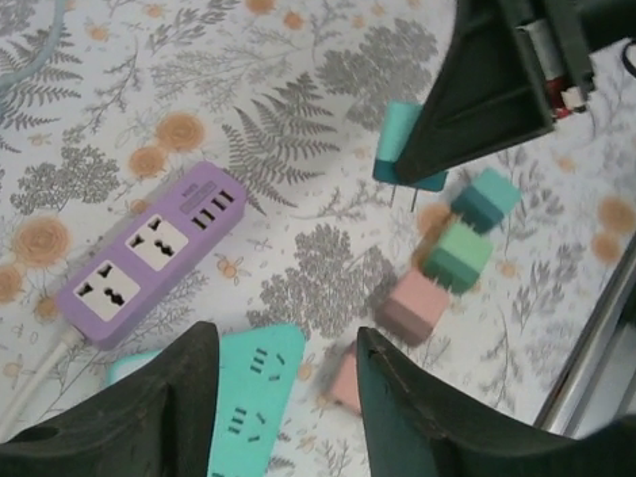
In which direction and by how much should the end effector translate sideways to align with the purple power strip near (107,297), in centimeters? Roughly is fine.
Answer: Left by 12 centimetres.
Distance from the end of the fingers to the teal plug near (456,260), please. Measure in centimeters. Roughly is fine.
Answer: 30 centimetres.
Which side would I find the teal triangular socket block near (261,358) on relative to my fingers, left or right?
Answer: Left.
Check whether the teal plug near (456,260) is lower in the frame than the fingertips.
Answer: No.
